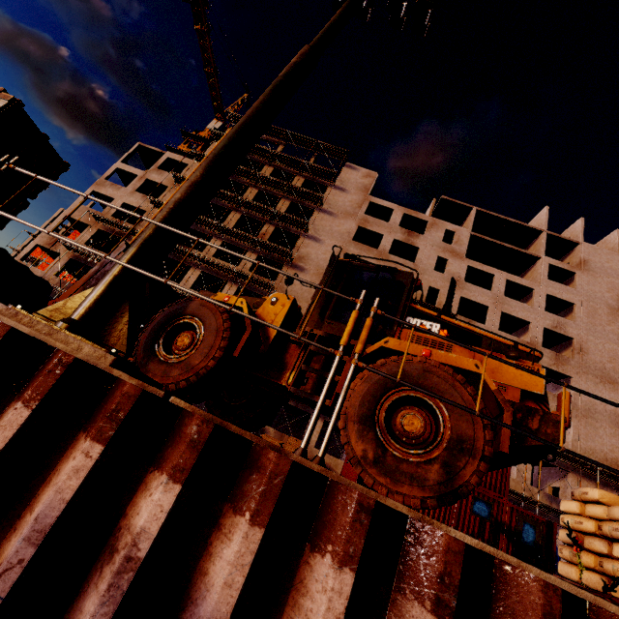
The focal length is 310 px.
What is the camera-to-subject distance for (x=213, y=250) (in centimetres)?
3109

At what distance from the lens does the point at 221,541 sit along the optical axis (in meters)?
1.65

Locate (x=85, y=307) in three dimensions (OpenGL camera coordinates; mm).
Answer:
(-2074, 22, -2867)

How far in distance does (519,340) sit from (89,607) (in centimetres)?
3395

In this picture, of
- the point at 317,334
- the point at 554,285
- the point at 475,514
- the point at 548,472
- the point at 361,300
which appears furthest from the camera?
the point at 554,285

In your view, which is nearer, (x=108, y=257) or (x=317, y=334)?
(x=108, y=257)

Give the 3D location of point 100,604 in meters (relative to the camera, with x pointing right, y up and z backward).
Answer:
(-0.98, -1.38, -1.45)

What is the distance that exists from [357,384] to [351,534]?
2.84 meters

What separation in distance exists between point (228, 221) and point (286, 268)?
28.0 feet

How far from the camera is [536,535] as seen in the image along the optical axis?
15148 mm

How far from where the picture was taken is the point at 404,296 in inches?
241

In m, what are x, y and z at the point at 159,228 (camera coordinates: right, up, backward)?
(-1.61, 0.87, -3.32)

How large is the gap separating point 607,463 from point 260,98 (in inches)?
1366

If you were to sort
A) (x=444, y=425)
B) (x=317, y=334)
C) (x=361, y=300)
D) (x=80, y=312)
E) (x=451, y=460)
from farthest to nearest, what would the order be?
(x=317, y=334)
(x=444, y=425)
(x=451, y=460)
(x=80, y=312)
(x=361, y=300)

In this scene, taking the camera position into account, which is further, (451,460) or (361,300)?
(451,460)

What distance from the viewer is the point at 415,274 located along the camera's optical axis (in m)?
31.2

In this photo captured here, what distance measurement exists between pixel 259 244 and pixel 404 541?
30389 mm

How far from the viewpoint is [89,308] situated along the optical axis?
9.41ft

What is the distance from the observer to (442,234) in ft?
110

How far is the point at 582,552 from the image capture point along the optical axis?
13.6 ft

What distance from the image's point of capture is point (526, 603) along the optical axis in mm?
1571

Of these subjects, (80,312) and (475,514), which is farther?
(475,514)

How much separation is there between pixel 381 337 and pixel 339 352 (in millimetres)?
4299
